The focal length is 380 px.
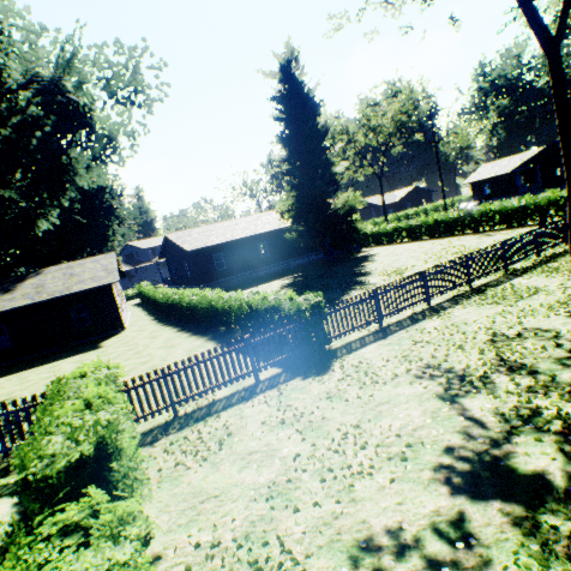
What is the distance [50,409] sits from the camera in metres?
6.57

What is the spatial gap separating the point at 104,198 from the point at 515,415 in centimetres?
4658

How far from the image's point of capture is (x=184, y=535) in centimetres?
553

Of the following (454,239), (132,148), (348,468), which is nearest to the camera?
(348,468)

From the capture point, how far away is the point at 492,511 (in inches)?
193

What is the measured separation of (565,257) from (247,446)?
16670mm

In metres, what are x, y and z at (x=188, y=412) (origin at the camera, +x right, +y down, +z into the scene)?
(-2.62, 3.40, 10.02)

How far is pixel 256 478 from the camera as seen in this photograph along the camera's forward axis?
6571 millimetres

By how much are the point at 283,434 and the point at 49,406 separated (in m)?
4.51

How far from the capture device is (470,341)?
10521 mm

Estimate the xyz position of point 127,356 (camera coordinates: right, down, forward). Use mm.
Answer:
(-7819, 3521, 18278)

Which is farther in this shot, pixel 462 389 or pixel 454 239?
pixel 454 239

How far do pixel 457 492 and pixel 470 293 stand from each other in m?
11.3

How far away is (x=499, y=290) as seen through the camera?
48.4 feet

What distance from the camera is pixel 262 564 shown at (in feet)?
15.6

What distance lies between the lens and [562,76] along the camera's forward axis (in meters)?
16.4

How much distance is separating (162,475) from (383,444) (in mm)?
4262

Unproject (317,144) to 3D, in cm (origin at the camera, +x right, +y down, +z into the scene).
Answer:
(279, -1305, 3654)

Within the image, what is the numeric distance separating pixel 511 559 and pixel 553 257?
1702cm

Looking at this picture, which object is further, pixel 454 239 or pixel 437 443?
pixel 454 239

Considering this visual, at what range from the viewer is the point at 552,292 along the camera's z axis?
13040mm

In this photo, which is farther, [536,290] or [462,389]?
[536,290]

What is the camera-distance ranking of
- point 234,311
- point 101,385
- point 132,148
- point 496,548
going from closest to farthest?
1. point 496,548
2. point 101,385
3. point 234,311
4. point 132,148
